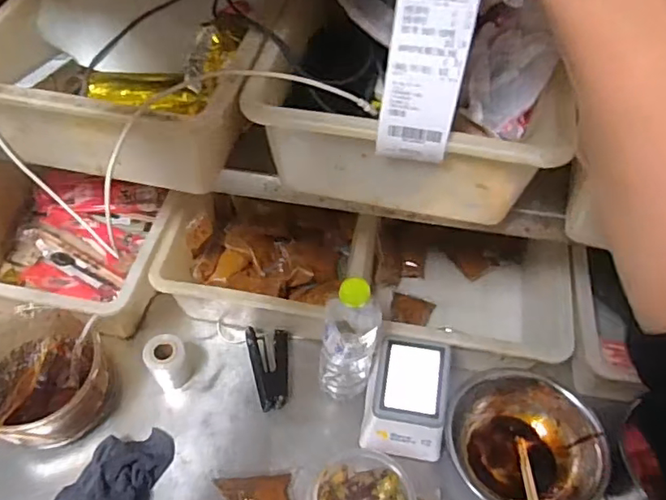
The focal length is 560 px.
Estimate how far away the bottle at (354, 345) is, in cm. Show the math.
Edge pixels: (361, 277), (340, 400)
Real size: about 15.2 cm
Size in the image = sqrt((361 - 340)^2 + (400 - 277)^2) = 125 px
Distance from the camera = focal length * real size / size in the image = 560 * 15.2 / 125 = 68.1 cm
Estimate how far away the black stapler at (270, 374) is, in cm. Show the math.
Edge pixels: (267, 334), (267, 412)
Real size: about 10.8 cm
Size in the image = 412 - 334 = 78 px
Distance from the camera = focal length * real size / size in the image = 560 * 10.8 / 78 = 77.5 cm
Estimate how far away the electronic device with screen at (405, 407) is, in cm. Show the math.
Edge pixels: (415, 340), (398, 458)
Real size: about 15.0 cm
Size in the image = sqrt((415 - 398)^2 + (458 - 340)^2) = 119 px
Distance from the camera = focal length * real size / size in the image = 560 * 15.0 / 119 = 70.6 cm
